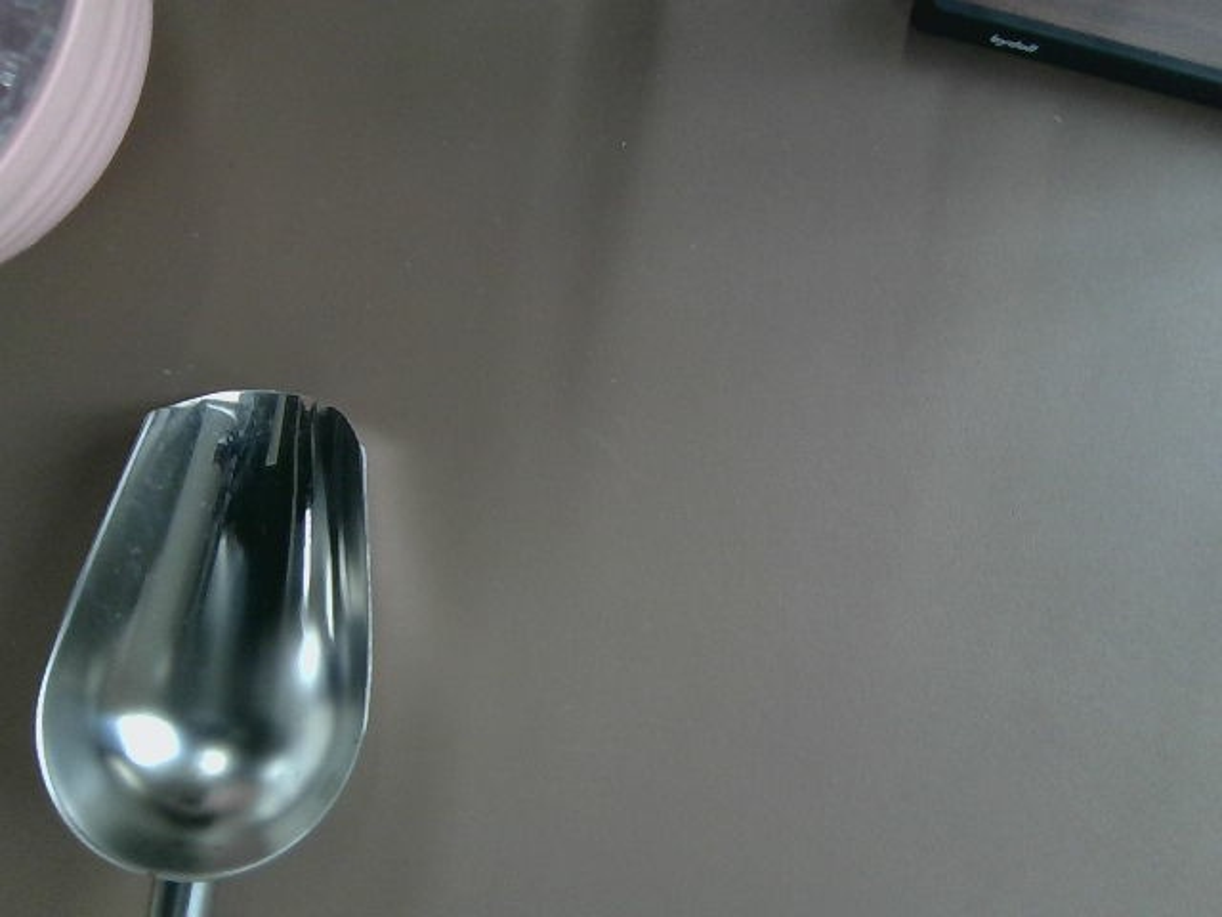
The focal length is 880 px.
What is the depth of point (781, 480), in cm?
30.3
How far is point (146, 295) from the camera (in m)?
0.296
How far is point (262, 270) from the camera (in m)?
0.297
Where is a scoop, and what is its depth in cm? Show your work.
Location: (205, 692)
Endpoints: (148, 872), (305, 400)
Apparent size = √((305 - 148)² + (872 - 400)²) = 497 px
Physical size ≈ 14.6 cm
Depth = focal length · physical size / apparent size = 880 · 14.6 / 497 = 25.9 cm
